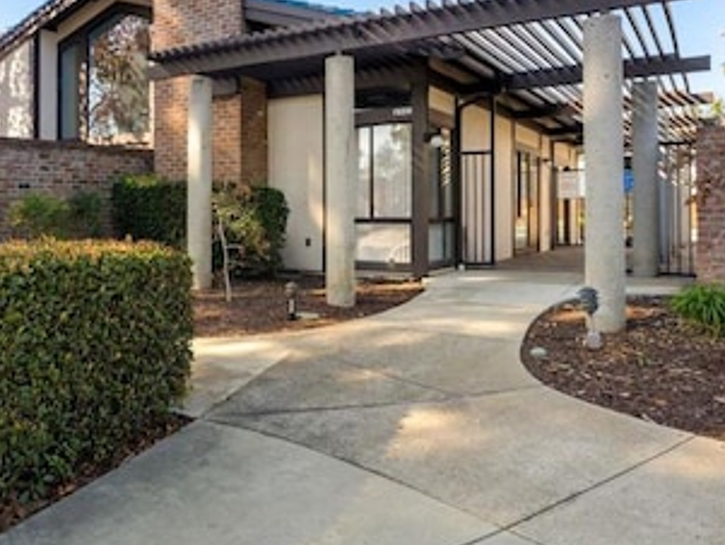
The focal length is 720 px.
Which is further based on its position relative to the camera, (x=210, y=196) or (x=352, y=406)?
(x=210, y=196)

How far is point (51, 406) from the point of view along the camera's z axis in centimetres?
378

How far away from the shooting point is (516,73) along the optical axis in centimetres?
1248

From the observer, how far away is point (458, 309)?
27.7 ft

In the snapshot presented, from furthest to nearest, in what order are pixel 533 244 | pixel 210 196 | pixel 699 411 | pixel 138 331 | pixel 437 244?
1. pixel 533 244
2. pixel 437 244
3. pixel 210 196
4. pixel 699 411
5. pixel 138 331

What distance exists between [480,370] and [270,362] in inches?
66.1

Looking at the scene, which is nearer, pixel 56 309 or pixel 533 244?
pixel 56 309

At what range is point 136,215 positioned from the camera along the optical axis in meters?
10.9

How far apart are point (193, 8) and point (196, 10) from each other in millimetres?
70

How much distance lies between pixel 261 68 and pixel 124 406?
686cm

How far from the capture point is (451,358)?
6.43 meters

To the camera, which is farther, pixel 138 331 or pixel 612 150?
pixel 612 150

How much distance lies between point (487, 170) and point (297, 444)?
35.0 ft

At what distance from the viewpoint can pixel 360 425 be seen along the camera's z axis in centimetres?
493

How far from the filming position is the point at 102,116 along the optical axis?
45.2 feet

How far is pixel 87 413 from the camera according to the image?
408cm

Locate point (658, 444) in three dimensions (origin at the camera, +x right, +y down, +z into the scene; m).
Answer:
(1.67, 0.98, 4.81)

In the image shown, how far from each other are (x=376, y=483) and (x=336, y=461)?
332 millimetres

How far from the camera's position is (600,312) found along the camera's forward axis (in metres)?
7.44

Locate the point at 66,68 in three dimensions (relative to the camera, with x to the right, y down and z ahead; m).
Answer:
(-6.04, -4.17, 13.54)

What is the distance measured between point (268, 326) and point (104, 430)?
353 centimetres

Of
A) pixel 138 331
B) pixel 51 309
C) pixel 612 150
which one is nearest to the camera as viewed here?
pixel 51 309

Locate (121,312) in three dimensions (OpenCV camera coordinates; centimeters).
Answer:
(-151, 25, 433)
